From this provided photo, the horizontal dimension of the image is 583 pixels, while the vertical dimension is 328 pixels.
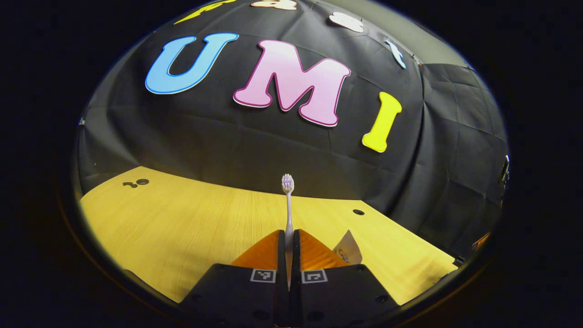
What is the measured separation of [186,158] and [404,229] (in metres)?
0.856

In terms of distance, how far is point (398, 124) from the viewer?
545 millimetres

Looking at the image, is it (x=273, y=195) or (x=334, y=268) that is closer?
(x=334, y=268)

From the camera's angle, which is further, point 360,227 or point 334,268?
point 360,227

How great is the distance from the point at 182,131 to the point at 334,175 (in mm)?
584

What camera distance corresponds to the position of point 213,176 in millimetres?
465

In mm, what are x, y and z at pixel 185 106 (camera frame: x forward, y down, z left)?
(329, -216, 327)

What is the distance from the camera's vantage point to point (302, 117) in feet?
1.466

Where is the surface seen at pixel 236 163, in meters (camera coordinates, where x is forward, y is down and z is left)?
(0.463, -0.016, 0.180)

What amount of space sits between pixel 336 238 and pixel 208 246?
299 mm

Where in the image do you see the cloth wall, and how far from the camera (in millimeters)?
[255, 145], 451 millimeters

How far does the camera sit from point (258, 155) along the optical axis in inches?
18.42

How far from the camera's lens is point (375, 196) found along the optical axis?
692 millimetres

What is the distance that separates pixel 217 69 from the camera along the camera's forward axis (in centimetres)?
30.6

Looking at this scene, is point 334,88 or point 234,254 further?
point 334,88

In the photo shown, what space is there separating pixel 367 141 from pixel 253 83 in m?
0.493

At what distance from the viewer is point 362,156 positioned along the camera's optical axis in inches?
22.29

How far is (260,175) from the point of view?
0.500 metres
